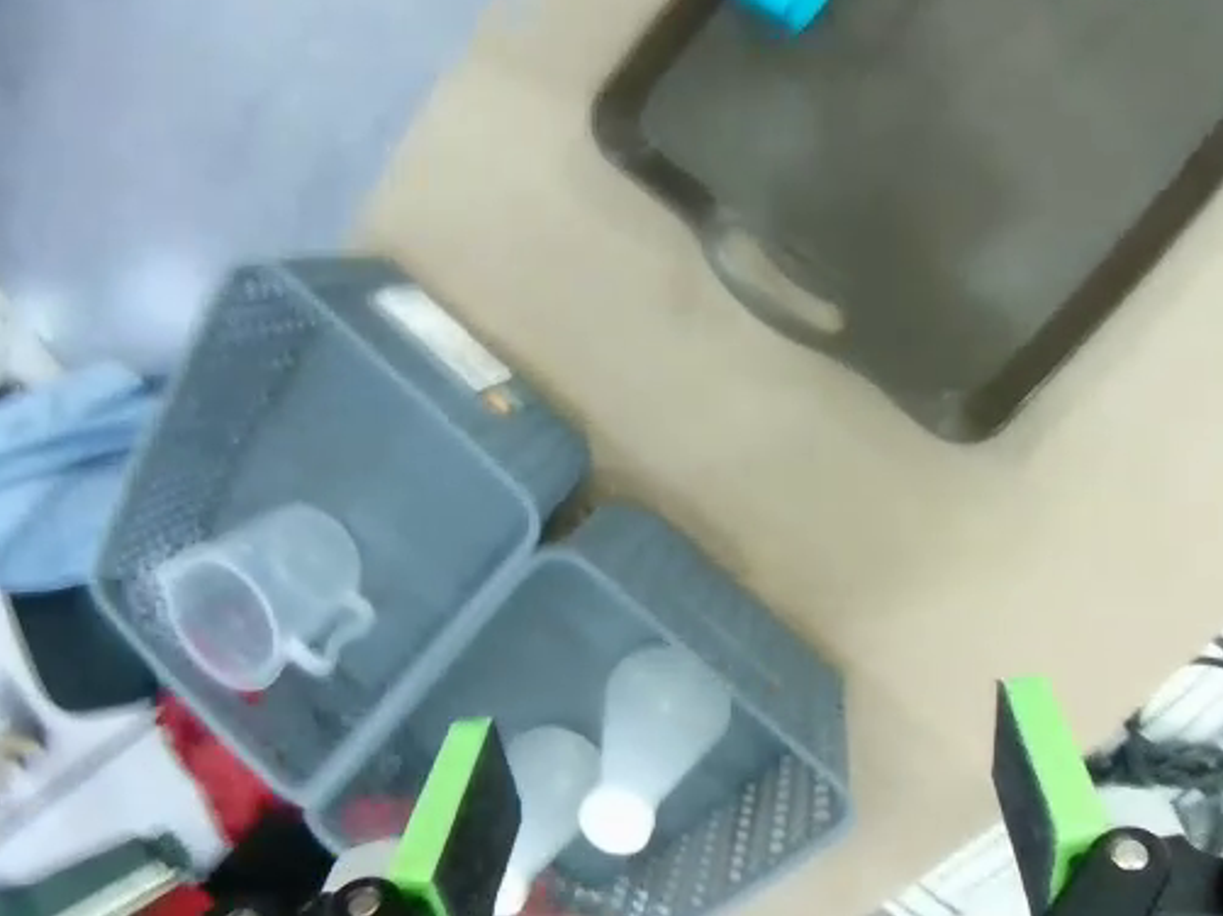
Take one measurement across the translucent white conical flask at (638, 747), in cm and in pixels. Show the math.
Physical size ≈ 6.1 cm
Edge pixels: (602, 721), (684, 779)
Size in the image = √((684 - 602)² + (779 - 721)²) = 100 px
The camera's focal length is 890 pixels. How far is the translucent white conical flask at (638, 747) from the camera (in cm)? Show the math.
Depth = focal length × physical size / size in the image = 890 × 6.1 / 100 = 54.3 cm
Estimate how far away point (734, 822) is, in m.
0.554
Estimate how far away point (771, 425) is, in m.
0.519
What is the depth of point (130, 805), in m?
2.013
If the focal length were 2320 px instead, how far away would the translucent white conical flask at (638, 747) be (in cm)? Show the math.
Depth = focal length × physical size / size in the image = 2320 × 6.1 / 100 = 141.5 cm
